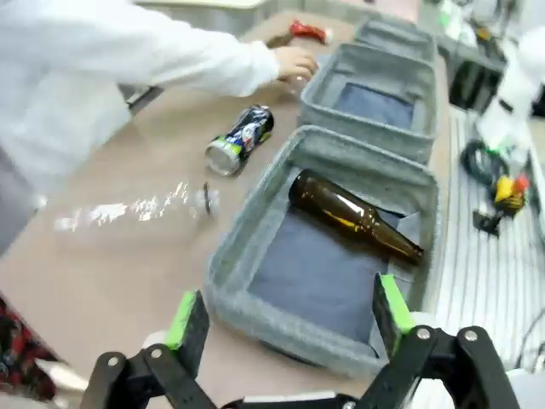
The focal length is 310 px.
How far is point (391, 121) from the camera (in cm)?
57.7
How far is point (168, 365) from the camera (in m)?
0.086
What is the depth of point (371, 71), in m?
0.632
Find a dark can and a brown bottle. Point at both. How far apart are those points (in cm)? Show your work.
Dark can: at (230, 149), depth ≈ 43.7 cm
Brown bottle: at (312, 193), depth ≈ 40.7 cm
Gap across the image ≈ 13.2 cm
Depth gap = 43.7 - 40.7 = 3.0 cm
Total distance = sqrt(gap across the image^2 + depth gap^2) = sqrt(13.2^2 + 3.0^2) = 13.5 cm
